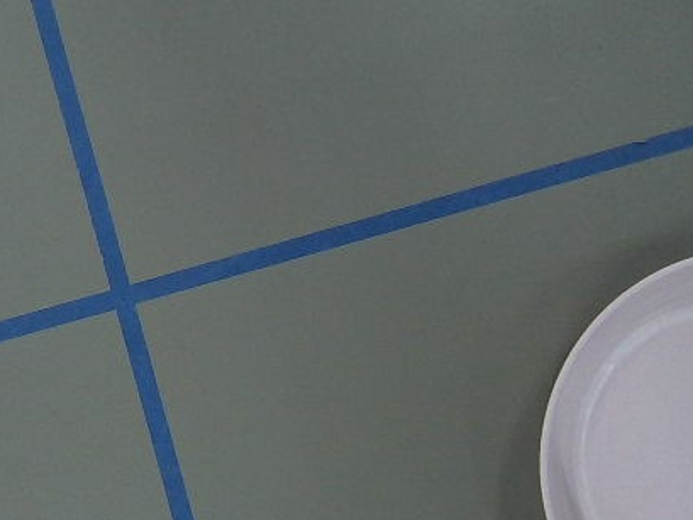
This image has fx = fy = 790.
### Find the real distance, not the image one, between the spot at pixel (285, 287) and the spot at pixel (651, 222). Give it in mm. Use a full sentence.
The straight-line distance between the spot at pixel (285, 287) and the spot at pixel (651, 222) is 184 mm.

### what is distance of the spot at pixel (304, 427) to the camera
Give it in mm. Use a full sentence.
The spot at pixel (304, 427) appears at a camera distance of 386 mm.

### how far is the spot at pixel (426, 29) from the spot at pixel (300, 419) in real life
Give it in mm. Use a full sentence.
Measured in 3D, the distance from the spot at pixel (300, 419) to the spot at pixel (426, 29) is 206 mm.

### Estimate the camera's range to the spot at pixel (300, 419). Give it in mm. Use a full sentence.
The spot at pixel (300, 419) lies at roughly 387 mm from the camera.

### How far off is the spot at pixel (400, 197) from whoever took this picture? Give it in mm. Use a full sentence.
The camera is separated from the spot at pixel (400, 197) by 400 mm.

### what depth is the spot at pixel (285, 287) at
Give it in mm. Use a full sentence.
Measured from the camera, the spot at pixel (285, 287) is 393 mm away.

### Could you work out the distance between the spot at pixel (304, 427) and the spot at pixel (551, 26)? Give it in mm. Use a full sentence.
The Euclidean distance from the spot at pixel (304, 427) to the spot at pixel (551, 26) measures 236 mm.

